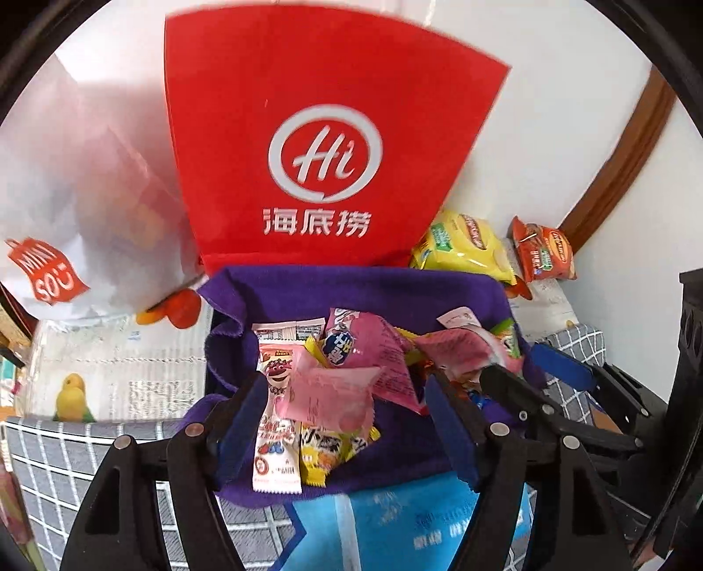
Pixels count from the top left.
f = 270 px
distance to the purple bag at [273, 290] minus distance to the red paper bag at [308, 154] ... 95 millimetres
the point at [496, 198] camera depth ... 379 millimetres
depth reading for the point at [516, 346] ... 225 millimetres
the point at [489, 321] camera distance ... 302 millimetres
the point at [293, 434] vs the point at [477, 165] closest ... The point at [293, 434]
